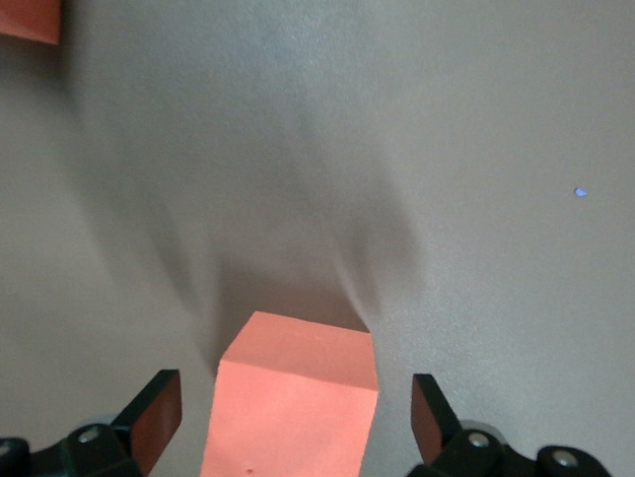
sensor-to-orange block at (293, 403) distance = 148 mm.
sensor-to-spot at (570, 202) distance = 188 mm.
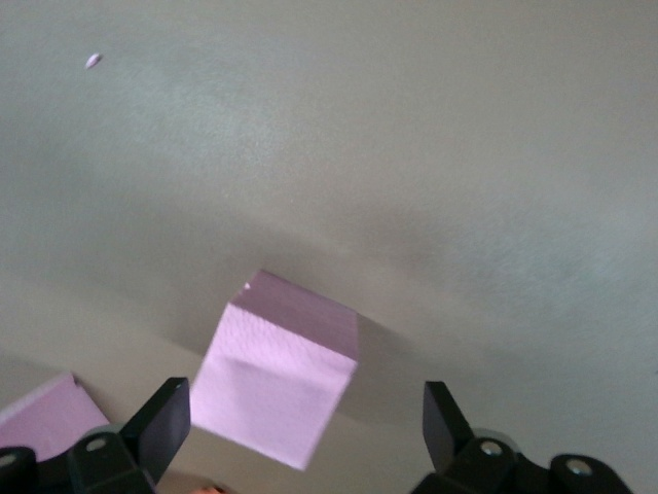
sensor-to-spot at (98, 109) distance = 215 mm.
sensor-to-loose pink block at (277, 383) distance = 173 mm.
